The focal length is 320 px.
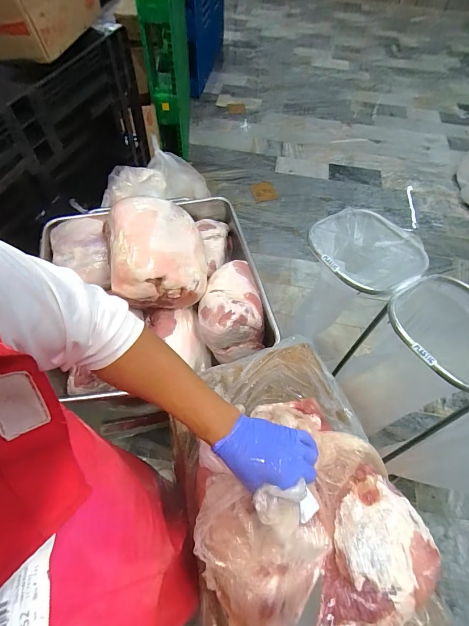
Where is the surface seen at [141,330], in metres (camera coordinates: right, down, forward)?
(-0.120, 0.023, 0.407)

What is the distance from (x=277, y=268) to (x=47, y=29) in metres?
1.342

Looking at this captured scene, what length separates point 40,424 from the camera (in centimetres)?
18.4

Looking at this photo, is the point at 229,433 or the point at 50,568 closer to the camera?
the point at 50,568

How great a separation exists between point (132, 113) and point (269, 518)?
1.732 m

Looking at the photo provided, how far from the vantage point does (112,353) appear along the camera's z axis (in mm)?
377

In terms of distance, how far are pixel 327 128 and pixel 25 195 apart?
191.3 cm

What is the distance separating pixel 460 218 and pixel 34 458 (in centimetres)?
238.3

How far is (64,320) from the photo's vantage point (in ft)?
1.062

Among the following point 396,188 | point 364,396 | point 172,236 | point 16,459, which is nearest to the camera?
point 16,459

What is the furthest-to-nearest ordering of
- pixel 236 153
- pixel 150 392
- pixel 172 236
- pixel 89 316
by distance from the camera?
1. pixel 236 153
2. pixel 172 236
3. pixel 150 392
4. pixel 89 316

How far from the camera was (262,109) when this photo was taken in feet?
8.266

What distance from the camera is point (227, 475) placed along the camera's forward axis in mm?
466

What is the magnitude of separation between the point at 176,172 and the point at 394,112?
1807 mm

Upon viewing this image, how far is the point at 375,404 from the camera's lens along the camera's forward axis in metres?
1.010

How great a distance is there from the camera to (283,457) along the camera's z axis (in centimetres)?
42.0

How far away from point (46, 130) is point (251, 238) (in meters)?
1.168

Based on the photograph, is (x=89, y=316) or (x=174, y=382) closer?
(x=89, y=316)

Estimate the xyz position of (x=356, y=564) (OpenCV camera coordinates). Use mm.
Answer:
(166, 341, 432)

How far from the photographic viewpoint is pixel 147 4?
137.0cm

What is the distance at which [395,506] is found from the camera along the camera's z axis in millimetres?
459

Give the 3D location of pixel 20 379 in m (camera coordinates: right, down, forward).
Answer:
(-0.112, 0.035, 0.166)

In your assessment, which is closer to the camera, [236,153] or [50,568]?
[50,568]
